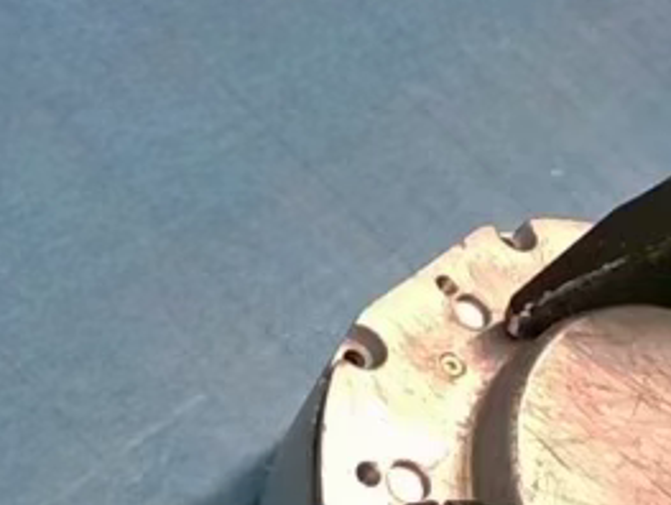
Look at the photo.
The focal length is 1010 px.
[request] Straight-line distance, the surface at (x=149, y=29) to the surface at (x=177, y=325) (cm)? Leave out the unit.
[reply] 6.4
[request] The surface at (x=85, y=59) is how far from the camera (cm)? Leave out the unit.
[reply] 18.7
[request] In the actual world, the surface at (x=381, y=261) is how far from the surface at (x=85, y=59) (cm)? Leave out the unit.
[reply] 6.4
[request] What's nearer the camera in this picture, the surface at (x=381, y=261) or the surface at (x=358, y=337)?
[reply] surface at (x=358, y=337)
